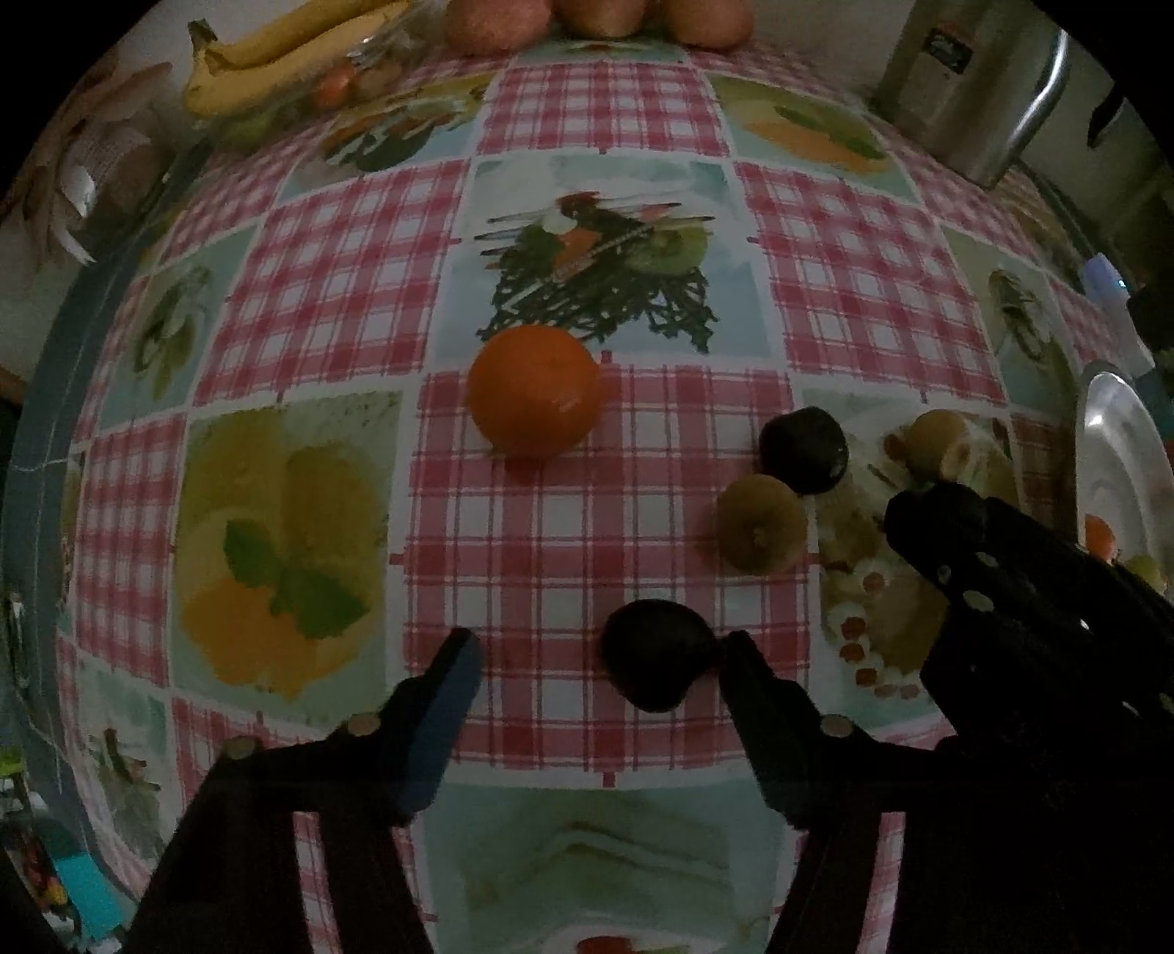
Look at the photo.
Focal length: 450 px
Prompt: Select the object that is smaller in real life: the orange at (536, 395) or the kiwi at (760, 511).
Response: The kiwi.

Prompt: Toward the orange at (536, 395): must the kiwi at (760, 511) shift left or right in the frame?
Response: Left.

